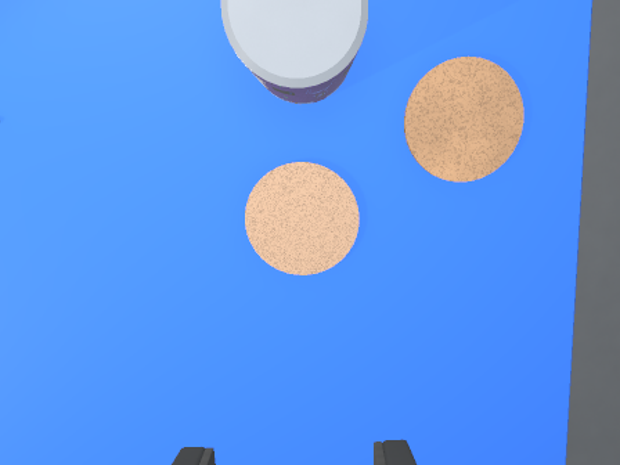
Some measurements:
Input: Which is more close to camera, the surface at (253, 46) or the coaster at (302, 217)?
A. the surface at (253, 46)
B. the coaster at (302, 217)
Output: A
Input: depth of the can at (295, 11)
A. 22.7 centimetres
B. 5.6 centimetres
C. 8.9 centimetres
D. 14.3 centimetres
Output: A
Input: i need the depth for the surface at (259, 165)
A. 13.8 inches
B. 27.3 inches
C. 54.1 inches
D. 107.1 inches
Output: A
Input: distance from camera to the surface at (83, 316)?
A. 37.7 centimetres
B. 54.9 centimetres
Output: A
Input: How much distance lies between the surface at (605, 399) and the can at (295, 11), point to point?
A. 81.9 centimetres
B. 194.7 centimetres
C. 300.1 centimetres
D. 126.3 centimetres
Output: D
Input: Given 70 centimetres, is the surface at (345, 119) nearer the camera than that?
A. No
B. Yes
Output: B
